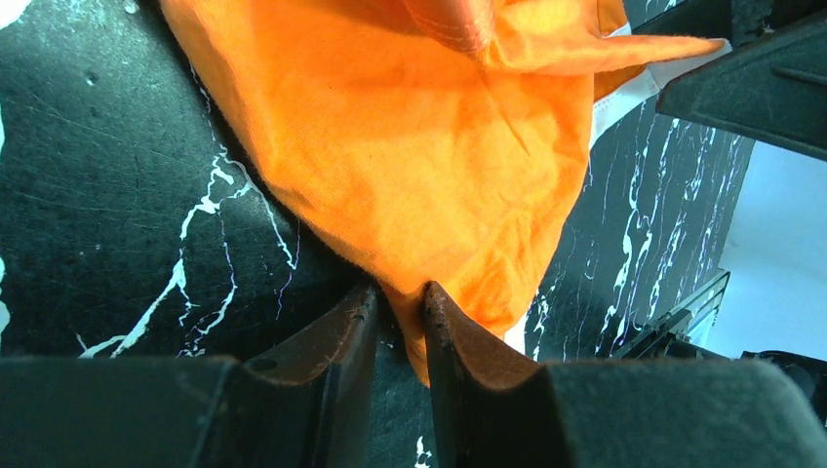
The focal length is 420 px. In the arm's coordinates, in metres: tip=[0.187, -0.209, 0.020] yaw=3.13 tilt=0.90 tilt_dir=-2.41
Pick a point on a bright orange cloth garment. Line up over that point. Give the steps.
Bright orange cloth garment: at (414, 132)
Spot straight below the gripper: (399, 288)
Gap right in the image ≈ 0.009 m
Gap up in the image ≈ 0.053 m
Image right, in the arm's axes = (cos(yaw), sin(yaw)) = (cos(3.13), sin(3.13)) = (-1.000, 0.012)
Image up, in the arm's axes = (-sin(yaw), cos(yaw)) = (-0.012, -1.000)
Move = gap right × image right + gap up × image up = 0.009 × (-1.000, 0.012) + 0.053 × (-0.012, -1.000) = (-0.010, -0.053) m
New position = tip + move = (0.187, -0.209) + (-0.010, -0.053) = (0.177, -0.262) m
Distance to move = √((-0.010)² + (-0.053)²) = 0.054 m
Lined up to begin with (within 0.02 m)? 0.054 ≥ 0.02, so no
